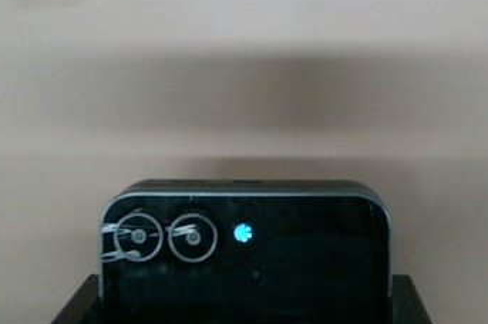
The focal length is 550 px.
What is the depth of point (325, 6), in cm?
19.6
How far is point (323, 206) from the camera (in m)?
0.12
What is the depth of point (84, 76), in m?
0.20
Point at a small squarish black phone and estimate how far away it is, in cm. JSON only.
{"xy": [245, 287], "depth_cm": 12.4}
